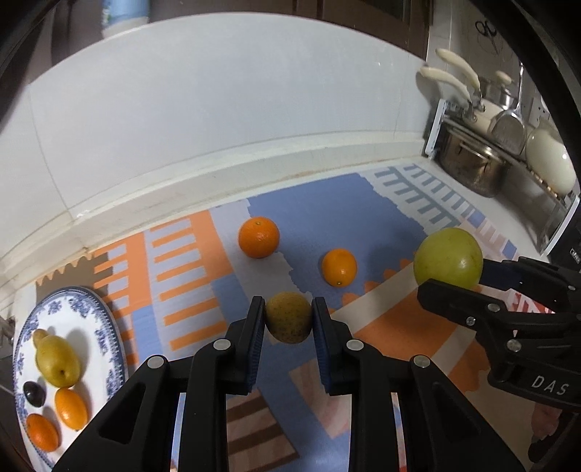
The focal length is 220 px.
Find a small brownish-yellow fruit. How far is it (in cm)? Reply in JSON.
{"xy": [289, 318], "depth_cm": 10.9}
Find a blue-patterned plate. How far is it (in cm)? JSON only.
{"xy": [109, 327], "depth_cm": 13.8}
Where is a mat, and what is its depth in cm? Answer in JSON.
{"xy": [326, 218], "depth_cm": 26.4}
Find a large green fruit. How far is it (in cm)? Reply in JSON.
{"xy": [448, 259], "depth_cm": 10.3}
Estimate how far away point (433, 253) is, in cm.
11.1
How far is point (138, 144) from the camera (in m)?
0.196
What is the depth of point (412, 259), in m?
0.223
